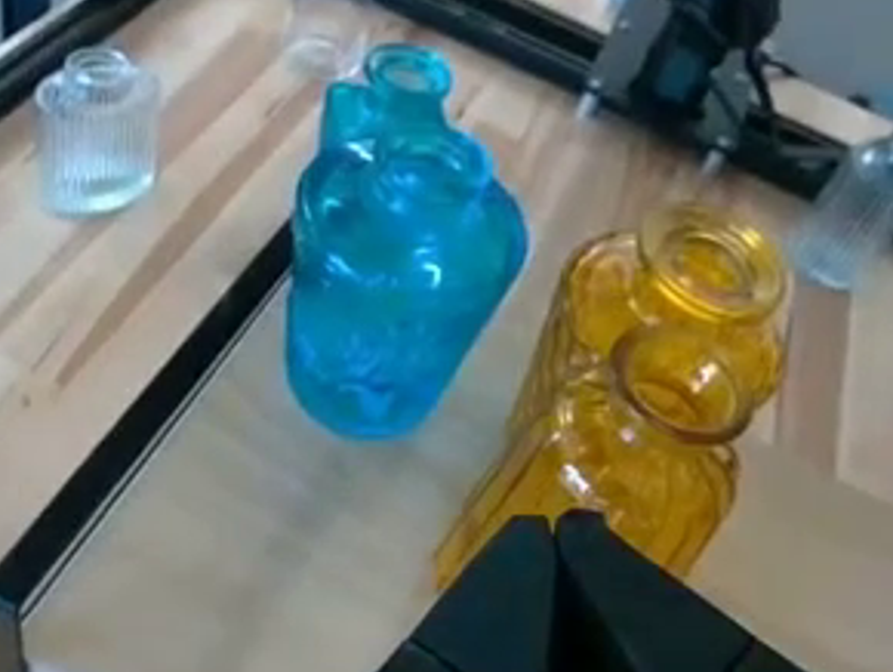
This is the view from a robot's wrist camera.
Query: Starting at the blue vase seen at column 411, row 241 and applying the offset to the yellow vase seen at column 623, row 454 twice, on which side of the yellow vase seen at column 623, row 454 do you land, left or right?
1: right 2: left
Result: 1
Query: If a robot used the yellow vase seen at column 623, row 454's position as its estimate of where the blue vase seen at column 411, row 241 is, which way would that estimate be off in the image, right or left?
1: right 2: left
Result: 1
